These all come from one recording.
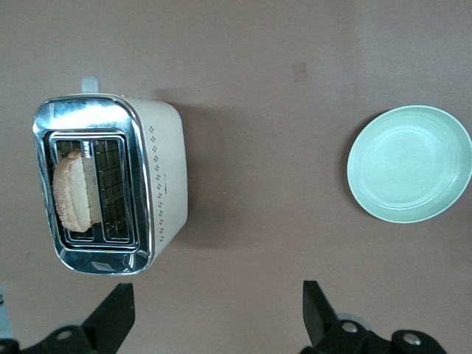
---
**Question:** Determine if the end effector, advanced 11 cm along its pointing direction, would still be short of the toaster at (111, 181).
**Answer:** yes

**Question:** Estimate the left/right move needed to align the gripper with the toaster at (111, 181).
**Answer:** left by 16.2 cm

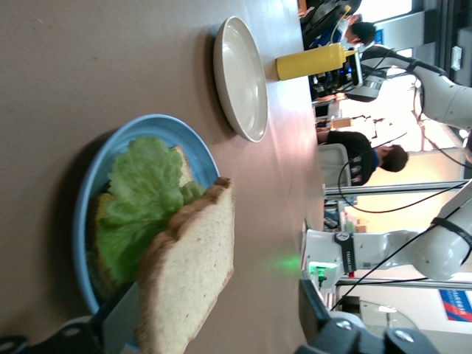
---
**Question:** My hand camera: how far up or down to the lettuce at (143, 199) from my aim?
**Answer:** up by 4.1 cm

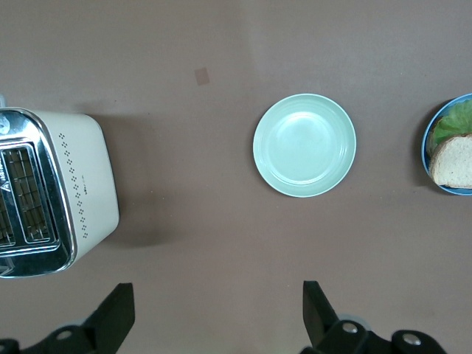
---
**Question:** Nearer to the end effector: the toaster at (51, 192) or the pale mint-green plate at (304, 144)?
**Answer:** the toaster

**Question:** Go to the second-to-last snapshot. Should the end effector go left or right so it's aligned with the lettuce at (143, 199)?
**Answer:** left

